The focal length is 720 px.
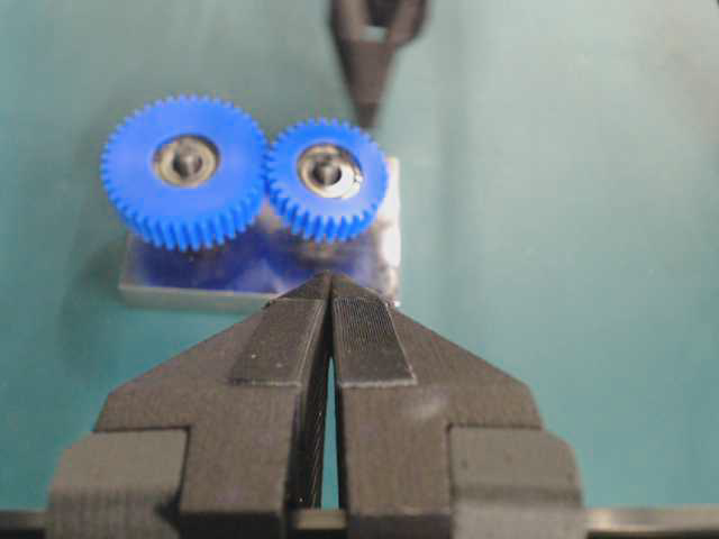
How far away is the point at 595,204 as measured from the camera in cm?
43.5

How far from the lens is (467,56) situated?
0.489m

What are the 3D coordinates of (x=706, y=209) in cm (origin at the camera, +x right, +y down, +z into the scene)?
(22.2, -3.4, 44.0)

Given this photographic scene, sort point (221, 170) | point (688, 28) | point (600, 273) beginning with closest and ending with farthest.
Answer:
1. point (221, 170)
2. point (600, 273)
3. point (688, 28)

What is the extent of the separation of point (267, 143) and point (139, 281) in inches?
4.98

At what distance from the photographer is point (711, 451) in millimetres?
364

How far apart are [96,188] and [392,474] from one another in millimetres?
377

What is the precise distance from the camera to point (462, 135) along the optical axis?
455 millimetres

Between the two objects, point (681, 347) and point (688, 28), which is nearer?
point (681, 347)

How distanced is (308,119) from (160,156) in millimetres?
132

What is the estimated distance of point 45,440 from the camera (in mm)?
343

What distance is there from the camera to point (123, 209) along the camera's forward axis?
0.328 m

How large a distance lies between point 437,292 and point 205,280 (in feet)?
0.417

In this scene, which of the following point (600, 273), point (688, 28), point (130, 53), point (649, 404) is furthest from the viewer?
point (688, 28)

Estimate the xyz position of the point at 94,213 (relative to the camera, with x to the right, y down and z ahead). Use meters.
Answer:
(-0.143, -0.029, 0.406)

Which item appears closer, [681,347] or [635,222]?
[681,347]

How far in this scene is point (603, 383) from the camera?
1.241 feet

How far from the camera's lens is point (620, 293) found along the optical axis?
1.331 feet

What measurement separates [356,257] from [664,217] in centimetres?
19.7

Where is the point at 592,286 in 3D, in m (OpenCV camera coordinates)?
(0.140, 0.012, 0.407)

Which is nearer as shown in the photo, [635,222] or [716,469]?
[716,469]

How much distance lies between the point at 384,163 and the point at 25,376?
20.9 cm

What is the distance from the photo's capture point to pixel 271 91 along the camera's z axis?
461 millimetres
